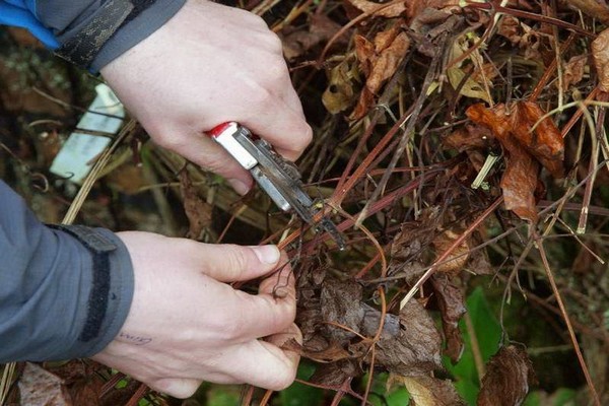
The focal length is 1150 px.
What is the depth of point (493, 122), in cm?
79.1
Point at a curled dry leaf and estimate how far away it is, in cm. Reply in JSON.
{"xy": [523, 150], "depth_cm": 79.4}
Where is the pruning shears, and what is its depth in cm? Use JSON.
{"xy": [272, 175], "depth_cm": 79.4}
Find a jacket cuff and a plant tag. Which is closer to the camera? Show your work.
Jacket cuff: at (105, 300), depth ~ 71.2 cm
Plant tag: at (89, 143), depth ~ 108.9 cm
Depths: 71.2 < 108.9
Closer to the camera: jacket cuff
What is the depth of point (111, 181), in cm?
116.3
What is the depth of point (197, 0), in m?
0.819
